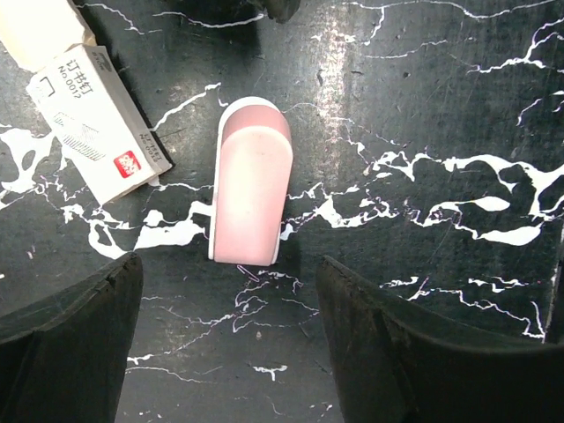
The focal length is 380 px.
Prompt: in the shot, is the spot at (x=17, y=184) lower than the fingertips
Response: No

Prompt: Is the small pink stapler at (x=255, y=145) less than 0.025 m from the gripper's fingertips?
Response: No

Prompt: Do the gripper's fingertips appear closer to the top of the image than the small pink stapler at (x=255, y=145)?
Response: No

